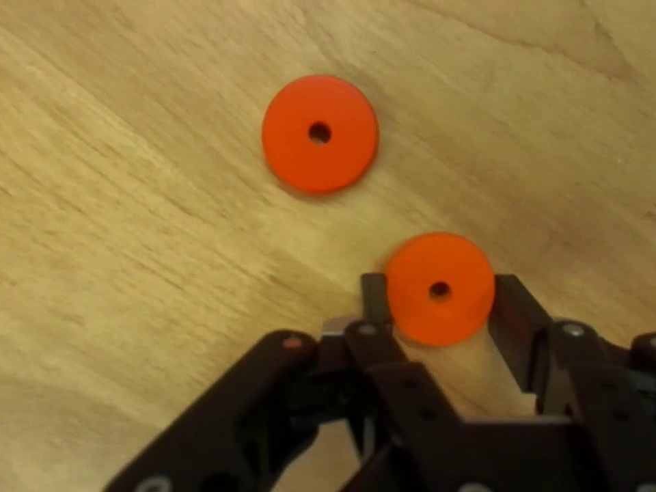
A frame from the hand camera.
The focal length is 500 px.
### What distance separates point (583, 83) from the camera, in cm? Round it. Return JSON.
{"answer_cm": 16}

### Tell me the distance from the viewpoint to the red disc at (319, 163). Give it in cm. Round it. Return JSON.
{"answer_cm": 16}

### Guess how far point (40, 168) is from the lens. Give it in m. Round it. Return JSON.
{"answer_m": 0.17}

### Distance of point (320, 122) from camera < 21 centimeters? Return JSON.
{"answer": true}

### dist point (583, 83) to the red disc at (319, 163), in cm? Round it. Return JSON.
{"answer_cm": 9}

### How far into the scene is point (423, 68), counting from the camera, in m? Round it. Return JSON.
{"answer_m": 0.16}

